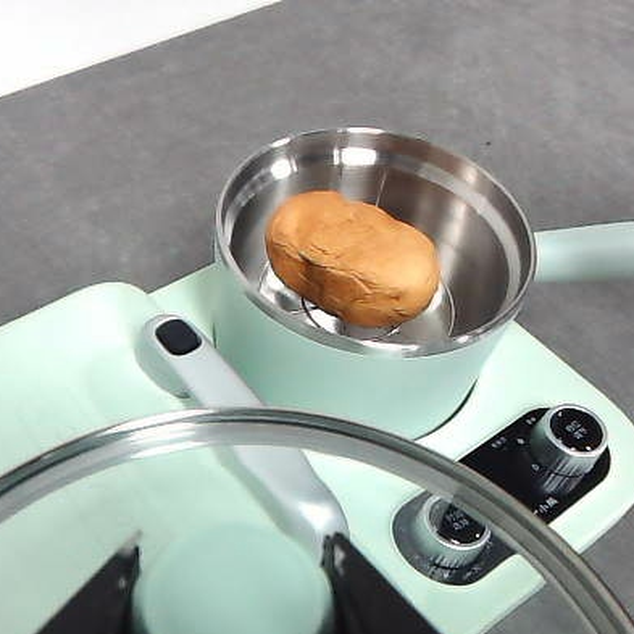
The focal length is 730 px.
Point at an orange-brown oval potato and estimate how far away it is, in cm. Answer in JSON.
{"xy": [341, 250], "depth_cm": 36.5}
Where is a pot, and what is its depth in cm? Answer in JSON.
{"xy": [399, 379], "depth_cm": 33.7}
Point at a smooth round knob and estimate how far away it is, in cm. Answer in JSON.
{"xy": [449, 536], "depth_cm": 33.5}
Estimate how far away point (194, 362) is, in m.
0.327
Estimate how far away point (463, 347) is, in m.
0.328
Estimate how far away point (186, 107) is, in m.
0.650
